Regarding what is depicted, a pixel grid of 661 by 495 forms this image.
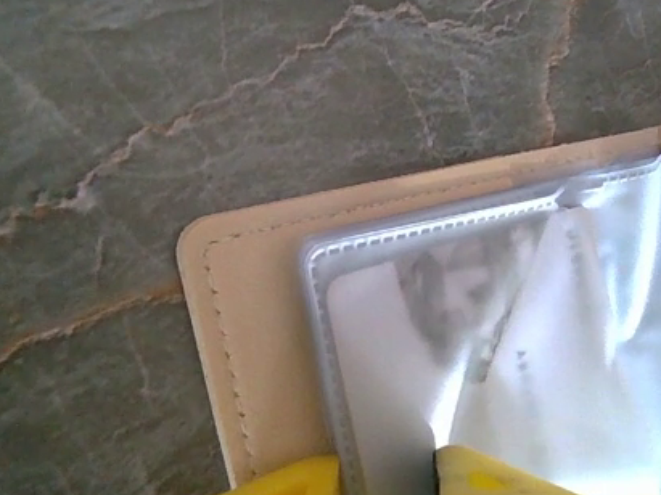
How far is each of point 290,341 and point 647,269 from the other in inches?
2.89

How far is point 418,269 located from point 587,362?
4.1cm

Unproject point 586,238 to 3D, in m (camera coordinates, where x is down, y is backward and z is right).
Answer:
(-0.002, -0.110, 0.046)

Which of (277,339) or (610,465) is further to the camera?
(610,465)

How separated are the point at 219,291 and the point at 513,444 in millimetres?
56

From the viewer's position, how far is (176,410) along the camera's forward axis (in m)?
0.09

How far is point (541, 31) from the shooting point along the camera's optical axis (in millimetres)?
115

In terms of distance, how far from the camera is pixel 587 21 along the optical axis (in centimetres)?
12.0

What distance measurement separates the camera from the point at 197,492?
3.50 inches

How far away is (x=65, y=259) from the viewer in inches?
3.18

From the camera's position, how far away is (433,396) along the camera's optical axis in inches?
3.85

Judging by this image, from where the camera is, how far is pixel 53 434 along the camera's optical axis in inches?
3.18

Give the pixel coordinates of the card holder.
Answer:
(243, 346)

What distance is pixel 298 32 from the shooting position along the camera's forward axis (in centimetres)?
9.3

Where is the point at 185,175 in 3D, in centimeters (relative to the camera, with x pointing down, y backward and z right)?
(-1.0, -8.7, -1.9)

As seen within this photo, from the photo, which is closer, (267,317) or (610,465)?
(267,317)

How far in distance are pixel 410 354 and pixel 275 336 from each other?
0.068 feet
